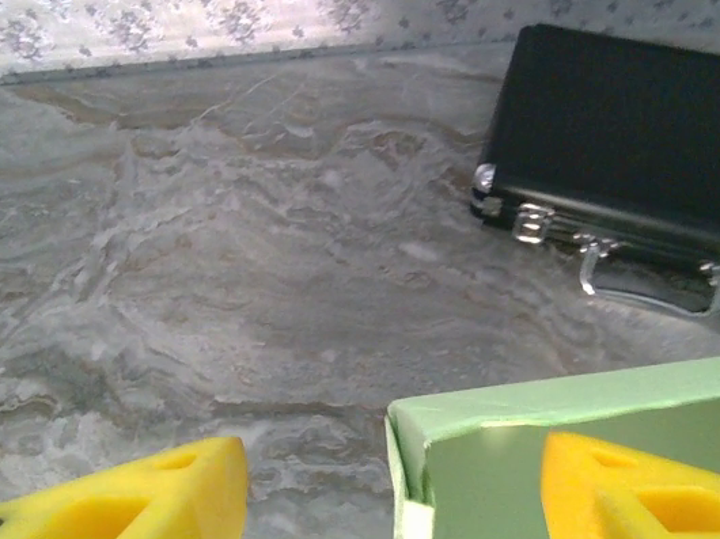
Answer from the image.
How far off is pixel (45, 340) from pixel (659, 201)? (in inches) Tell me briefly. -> Roughly 18.7 inches in a straight line.
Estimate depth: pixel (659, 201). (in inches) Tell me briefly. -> Close to 14.7 inches.
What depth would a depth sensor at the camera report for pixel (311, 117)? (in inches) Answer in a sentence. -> I'd estimate 20.9 inches.
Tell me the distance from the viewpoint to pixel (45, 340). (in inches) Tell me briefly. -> Roughly 16.7 inches from the viewpoint.
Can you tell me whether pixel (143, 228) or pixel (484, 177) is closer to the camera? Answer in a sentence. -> Pixel (484, 177) is closer to the camera.
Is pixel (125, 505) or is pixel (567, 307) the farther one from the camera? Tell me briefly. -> Pixel (567, 307).
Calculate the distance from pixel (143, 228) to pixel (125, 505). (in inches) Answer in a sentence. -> It's about 17.2 inches.
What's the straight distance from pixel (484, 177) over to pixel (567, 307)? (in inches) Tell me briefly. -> Straight line: 4.7 inches.
